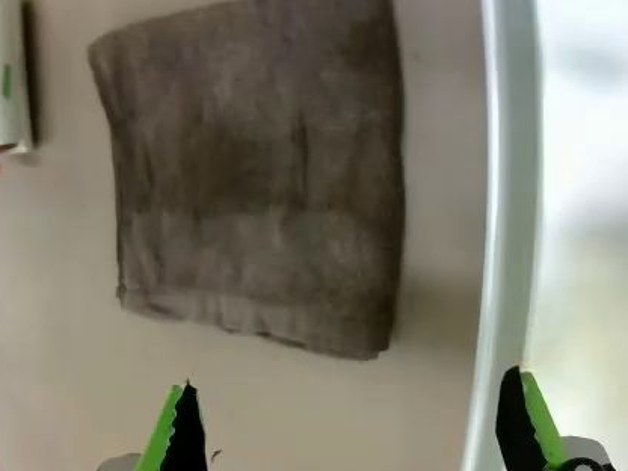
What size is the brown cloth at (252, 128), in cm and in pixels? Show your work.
Real span ≈ 15.6 cm
Edge pixels: (237, 1), (278, 338)
Span in the image = sqrt((278 - 237)^2 + (338 - 1)^2) = 339 px
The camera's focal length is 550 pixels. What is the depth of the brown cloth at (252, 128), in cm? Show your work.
Distance = focal length * real span / span in the image = 550 * 15.6 / 339 = 25.3 cm
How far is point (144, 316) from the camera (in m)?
0.320
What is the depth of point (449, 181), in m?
0.205
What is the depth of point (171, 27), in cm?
25.1
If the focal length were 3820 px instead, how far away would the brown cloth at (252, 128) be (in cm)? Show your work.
Distance = focal length * real span / span in the image = 3820 * 15.6 / 339 = 175.8 cm
